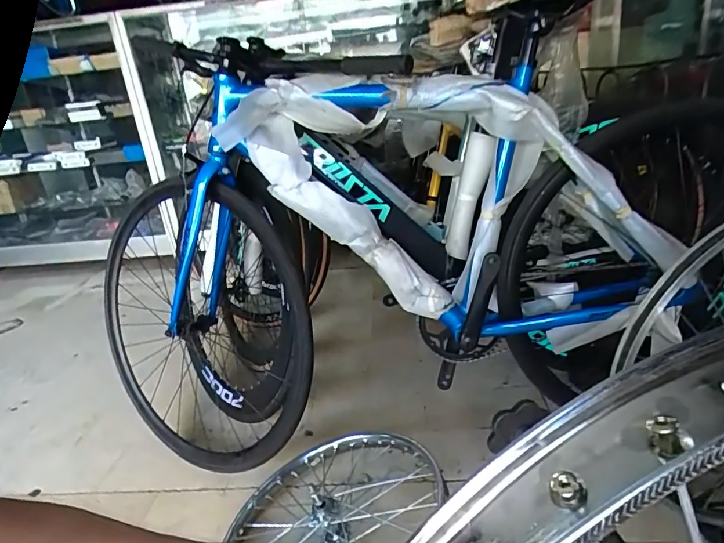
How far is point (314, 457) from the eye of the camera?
3.240 feet

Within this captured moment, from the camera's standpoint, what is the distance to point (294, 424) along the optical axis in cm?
91.2

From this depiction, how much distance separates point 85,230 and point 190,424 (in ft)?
5.64

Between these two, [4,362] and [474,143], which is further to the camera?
[4,362]

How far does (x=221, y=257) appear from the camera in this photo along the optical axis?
108.5cm

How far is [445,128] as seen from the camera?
1349 millimetres

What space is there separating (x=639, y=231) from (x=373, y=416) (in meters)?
0.75

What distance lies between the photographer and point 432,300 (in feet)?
2.94

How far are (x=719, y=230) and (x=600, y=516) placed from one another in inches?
24.11

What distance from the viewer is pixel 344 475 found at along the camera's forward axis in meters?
0.98

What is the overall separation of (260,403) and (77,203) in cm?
206.3

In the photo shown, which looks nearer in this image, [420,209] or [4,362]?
[420,209]

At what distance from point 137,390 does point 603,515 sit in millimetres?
1231

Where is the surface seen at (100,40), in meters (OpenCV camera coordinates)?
(-1.139, -1.008, 1.993)

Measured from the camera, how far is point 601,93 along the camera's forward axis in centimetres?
146.4

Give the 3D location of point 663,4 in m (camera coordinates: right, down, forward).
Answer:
(1.246, -1.102, 1.886)

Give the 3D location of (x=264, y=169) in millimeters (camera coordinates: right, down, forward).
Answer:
(-188, -198, 883)

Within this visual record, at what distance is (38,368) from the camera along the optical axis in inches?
62.49

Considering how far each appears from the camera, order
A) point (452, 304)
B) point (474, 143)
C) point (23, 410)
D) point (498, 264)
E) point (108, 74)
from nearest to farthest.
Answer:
point (498, 264) < point (452, 304) < point (474, 143) < point (23, 410) < point (108, 74)

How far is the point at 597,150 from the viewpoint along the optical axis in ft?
2.71

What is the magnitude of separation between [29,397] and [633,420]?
169.9 centimetres

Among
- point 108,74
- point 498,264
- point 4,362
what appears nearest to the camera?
point 498,264

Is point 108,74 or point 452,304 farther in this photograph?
point 108,74
